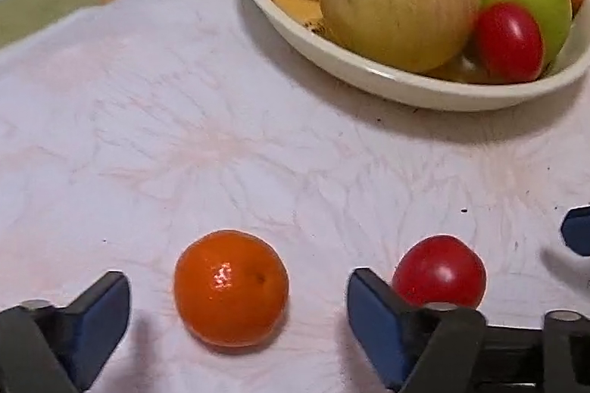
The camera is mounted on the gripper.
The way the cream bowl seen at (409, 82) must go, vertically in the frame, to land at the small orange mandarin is down.
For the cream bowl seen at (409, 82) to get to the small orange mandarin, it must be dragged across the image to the left.
